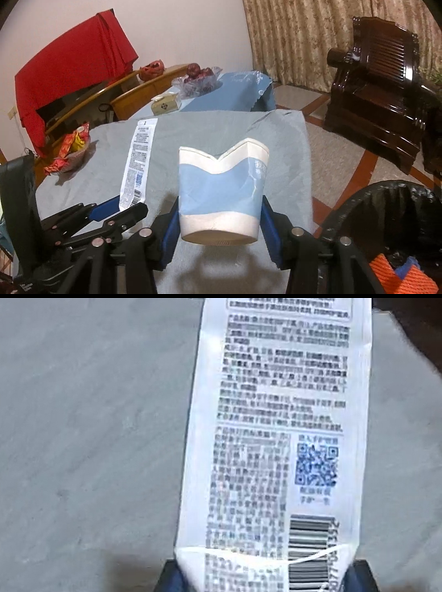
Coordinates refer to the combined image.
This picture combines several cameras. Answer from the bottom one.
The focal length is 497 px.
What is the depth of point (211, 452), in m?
0.121
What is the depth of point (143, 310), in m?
0.466
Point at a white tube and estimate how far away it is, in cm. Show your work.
Location: (281, 402)
Edges: (183, 469), (362, 489)
Span in the image = sqrt((362 - 183)^2 + (489 - 469)^2) = 180 px
Physical span: about 4.5 cm
Depth = focal length * physical span / span in the image = 497 * 4.5 / 180 = 12.4 cm
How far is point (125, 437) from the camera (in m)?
0.324
